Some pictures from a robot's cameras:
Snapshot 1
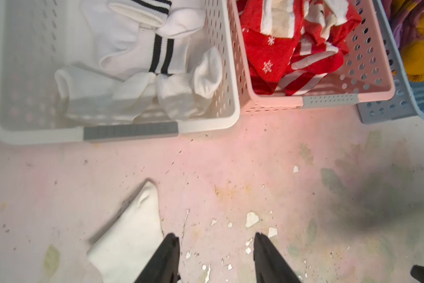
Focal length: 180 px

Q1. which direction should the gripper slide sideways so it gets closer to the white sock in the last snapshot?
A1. left

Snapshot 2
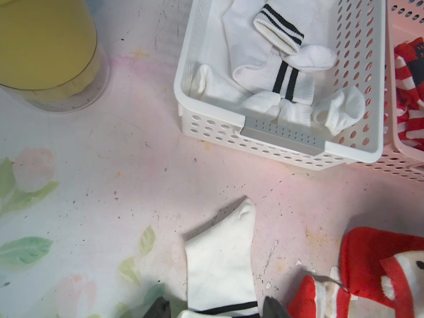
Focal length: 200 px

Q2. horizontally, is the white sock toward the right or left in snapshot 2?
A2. right

